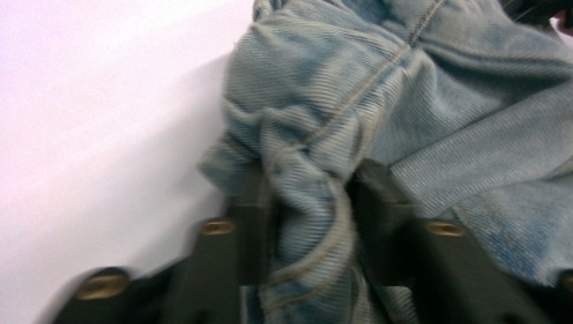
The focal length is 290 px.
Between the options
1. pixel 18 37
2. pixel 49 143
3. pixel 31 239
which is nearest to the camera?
pixel 31 239

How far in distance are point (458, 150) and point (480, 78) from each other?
47 mm

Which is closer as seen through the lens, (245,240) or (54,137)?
(245,240)

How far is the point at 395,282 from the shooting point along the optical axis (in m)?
0.082

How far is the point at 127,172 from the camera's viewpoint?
13.5 centimetres

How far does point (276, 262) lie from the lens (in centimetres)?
9.1

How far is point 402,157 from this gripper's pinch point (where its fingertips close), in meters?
0.051

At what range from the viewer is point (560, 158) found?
0.454 feet

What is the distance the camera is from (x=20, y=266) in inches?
4.13

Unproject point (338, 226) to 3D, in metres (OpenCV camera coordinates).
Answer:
(0.016, 0.019, 0.088)

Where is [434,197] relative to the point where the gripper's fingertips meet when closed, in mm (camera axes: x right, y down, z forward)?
(51, 7, 6)

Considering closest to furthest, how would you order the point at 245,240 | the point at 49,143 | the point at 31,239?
the point at 245,240 → the point at 31,239 → the point at 49,143

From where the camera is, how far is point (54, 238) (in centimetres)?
11.2

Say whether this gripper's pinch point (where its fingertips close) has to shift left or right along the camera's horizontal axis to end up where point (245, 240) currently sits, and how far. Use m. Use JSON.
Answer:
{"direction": "left", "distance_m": 0.021}

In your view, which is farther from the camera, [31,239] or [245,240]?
[31,239]

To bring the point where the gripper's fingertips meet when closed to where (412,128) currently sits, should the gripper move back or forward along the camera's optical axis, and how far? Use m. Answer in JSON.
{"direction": "forward", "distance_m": 0.023}

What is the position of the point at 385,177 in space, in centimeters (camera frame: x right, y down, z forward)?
(3.2, 0.5, 9.6)

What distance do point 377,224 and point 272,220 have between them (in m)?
0.031

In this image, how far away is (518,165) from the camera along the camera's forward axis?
13.3 centimetres

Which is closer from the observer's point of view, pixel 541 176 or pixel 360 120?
pixel 360 120

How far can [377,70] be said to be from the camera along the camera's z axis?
0.367ft

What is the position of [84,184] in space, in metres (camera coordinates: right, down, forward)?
(-0.088, 0.010, 0.127)

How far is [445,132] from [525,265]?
2.45 inches

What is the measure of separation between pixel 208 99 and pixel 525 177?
162mm

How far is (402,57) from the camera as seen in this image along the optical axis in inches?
4.83

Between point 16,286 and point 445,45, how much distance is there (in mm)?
201

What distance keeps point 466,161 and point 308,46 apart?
87 mm
